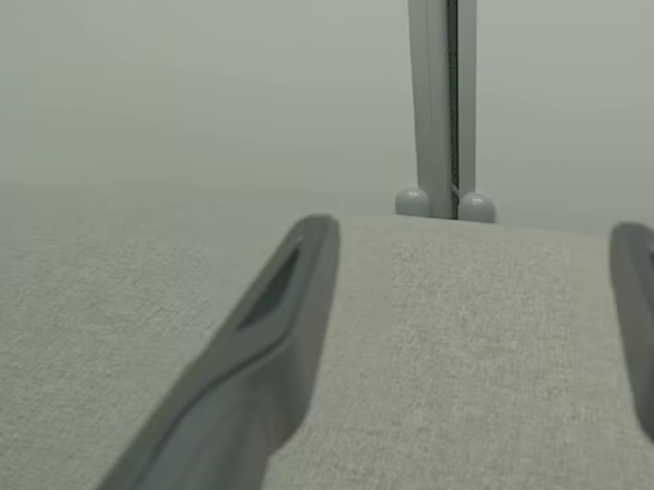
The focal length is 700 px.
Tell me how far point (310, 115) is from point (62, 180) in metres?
0.354

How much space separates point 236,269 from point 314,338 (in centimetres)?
30.9

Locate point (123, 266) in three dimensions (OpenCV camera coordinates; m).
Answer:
(-0.111, 0.011, 0.416)

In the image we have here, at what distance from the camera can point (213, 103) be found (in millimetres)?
778

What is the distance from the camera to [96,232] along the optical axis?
463 millimetres

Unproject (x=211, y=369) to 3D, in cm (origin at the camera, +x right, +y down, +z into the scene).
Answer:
(-1.2, 1.4, 8.1)

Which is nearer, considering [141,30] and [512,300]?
[512,300]

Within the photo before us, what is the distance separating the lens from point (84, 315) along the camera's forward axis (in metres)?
0.372

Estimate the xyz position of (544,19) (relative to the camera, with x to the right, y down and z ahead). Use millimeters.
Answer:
(194, -207, 591)

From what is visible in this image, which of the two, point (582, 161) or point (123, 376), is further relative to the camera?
point (582, 161)

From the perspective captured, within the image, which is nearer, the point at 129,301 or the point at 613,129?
the point at 129,301

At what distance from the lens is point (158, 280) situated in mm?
396

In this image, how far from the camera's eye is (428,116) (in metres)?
0.692

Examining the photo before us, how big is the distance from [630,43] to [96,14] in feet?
1.816

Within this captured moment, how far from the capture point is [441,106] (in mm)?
683

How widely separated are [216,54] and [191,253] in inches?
15.15

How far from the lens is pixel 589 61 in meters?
0.592

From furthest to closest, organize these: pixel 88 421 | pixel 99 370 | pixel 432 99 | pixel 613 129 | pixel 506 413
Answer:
1. pixel 432 99
2. pixel 613 129
3. pixel 99 370
4. pixel 88 421
5. pixel 506 413

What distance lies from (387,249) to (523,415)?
159 millimetres

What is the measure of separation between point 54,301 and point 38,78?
0.548m

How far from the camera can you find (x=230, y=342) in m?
0.086

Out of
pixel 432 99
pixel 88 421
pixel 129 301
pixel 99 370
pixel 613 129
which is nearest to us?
pixel 88 421

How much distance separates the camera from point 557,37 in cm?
59.5
